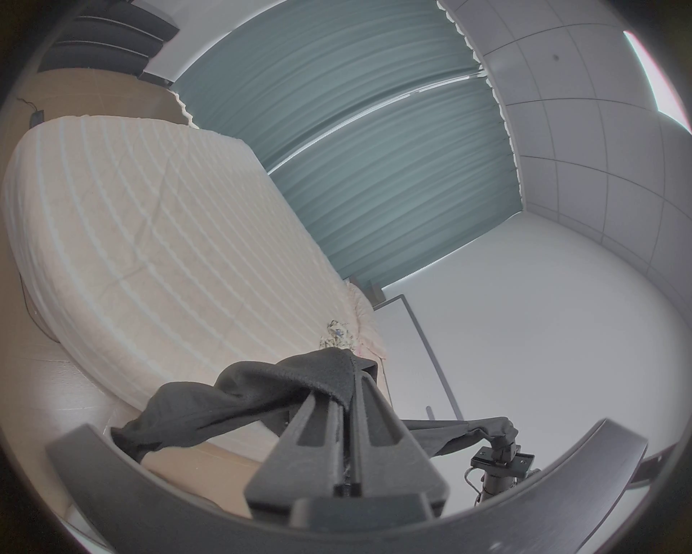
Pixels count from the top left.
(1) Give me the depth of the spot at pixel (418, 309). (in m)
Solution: 1.77 meters
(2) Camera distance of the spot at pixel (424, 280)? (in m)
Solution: 2.02 meters
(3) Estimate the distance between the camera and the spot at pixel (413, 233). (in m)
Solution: 1.99 meters
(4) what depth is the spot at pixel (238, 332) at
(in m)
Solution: 0.46 meters
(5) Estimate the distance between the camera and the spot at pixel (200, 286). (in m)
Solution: 0.41 meters
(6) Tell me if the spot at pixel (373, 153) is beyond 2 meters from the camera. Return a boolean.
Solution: false
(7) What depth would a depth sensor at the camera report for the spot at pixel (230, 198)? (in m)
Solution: 0.70 meters
